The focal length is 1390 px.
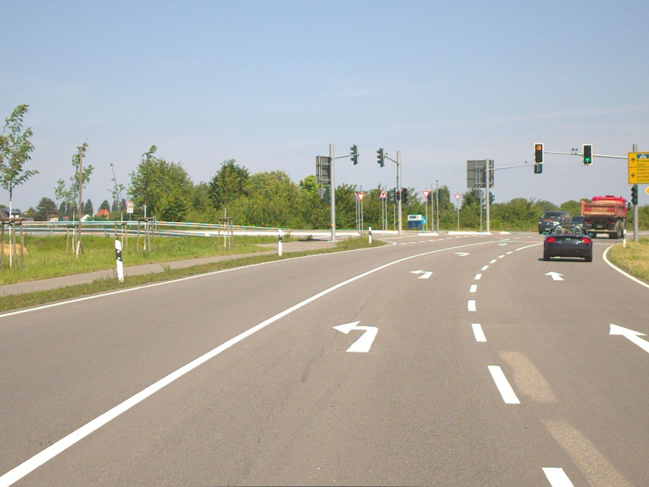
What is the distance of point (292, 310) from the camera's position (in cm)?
2297

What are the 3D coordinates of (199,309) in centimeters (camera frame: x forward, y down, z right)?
(2279, 108, -205)

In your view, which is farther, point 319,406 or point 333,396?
point 333,396

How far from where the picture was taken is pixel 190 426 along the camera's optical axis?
10128 mm

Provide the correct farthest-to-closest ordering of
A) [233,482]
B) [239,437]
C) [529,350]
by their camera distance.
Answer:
[529,350] > [239,437] > [233,482]

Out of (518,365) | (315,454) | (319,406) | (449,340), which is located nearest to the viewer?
(315,454)

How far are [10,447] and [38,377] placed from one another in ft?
13.1

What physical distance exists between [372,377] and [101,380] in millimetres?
2570

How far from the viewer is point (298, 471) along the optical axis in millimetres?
8407

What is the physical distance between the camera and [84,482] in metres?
7.98

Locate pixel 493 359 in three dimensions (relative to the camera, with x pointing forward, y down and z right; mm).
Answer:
(15272, 1264, 1851)

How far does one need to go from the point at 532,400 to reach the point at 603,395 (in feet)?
2.51

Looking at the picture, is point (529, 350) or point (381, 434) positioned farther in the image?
point (529, 350)

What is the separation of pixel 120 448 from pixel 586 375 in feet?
19.9

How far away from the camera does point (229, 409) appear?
11.0m

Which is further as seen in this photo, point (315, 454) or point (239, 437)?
point (239, 437)

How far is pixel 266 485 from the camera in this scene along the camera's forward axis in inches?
313

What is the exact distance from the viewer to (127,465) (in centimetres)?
848

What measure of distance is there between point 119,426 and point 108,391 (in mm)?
2101

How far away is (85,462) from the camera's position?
28.4 feet

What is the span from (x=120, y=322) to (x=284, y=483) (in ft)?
40.1

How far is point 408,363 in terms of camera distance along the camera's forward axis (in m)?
14.7

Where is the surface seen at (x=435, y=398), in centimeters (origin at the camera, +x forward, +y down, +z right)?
(1190, 132, 94)
